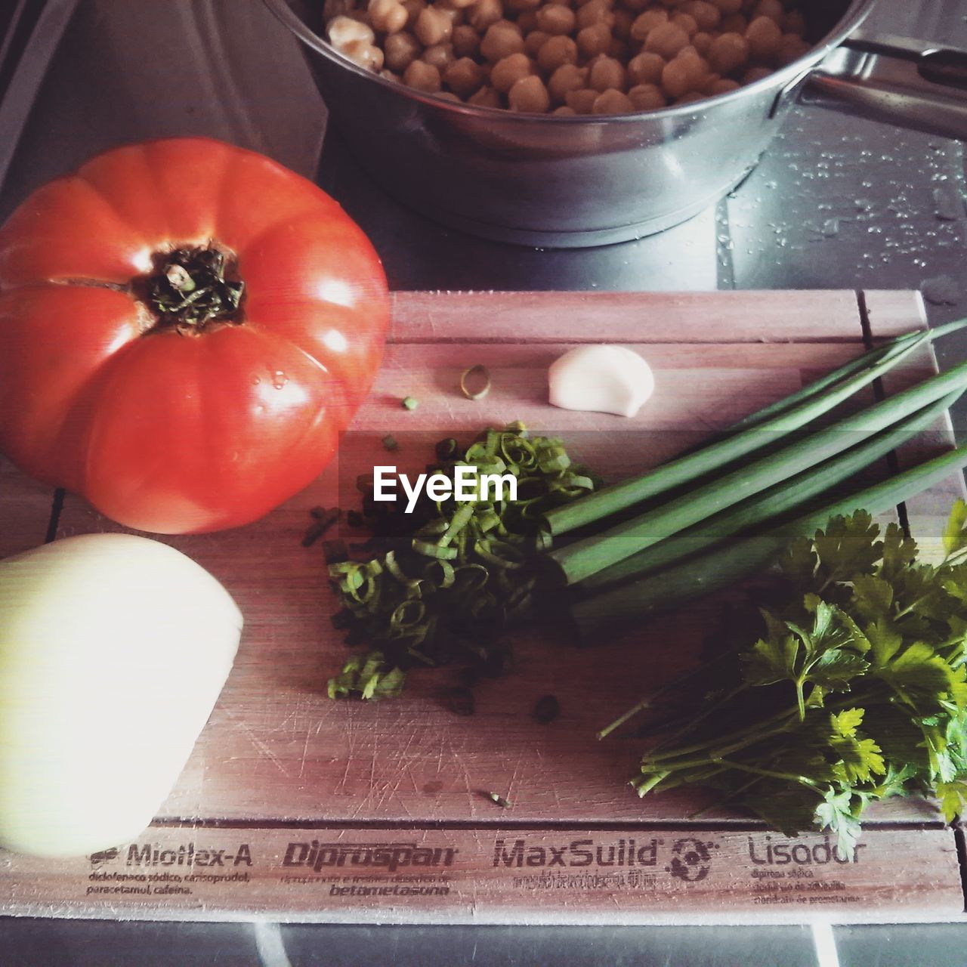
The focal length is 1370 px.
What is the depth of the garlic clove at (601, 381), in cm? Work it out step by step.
Opposite edges: (548, 372), (654, 386)
True size ≈ 3.1 cm
Apparent size = √((654 - 548)² + (386 - 372)²) = 107 px
Distance = focal length · true size / apparent size = 1370 · 3.1 / 107 = 39.7 cm
